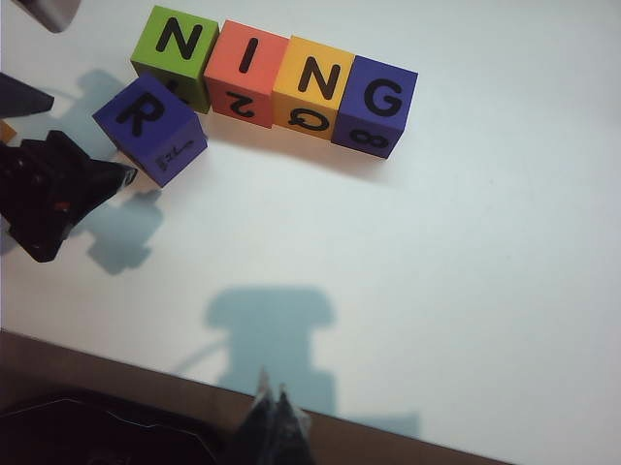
I need to know: is the surface at (408, 27) nearer the camera than the surface at (244, 340) is? Write 1 for yes and 0 for no.
0
Guess how far the surface at (479, 80) is from the lens. Report lengths in metres. Leave out the unit.
0.405
Tell me which of the surface at (540, 95) and the surface at (189, 47) sits nearer to the lens.
surface at (189, 47)
